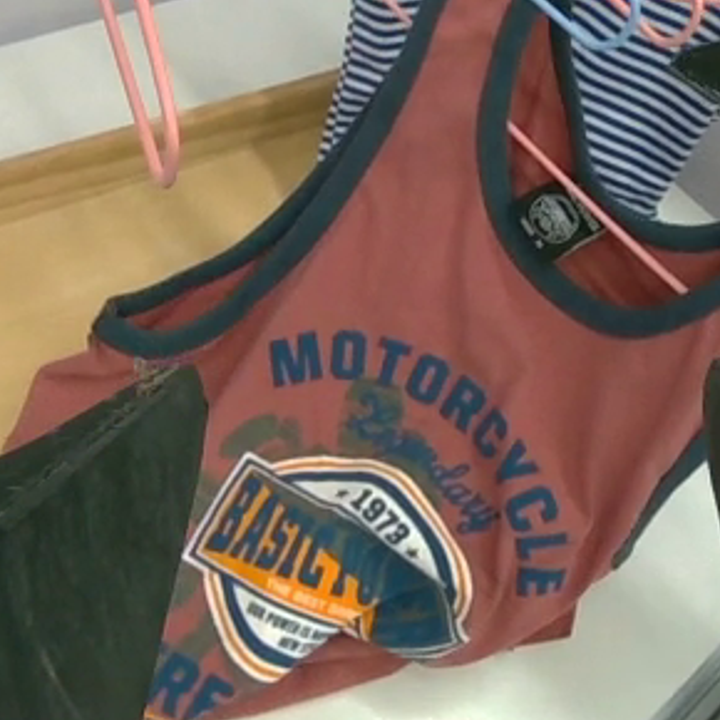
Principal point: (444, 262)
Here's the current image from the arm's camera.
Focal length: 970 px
What are the camera-frame x, y, z coordinates of the black size label, in centimeters? The axes are x right, y down, z forward.
[5.3, -2.3, 48.9]
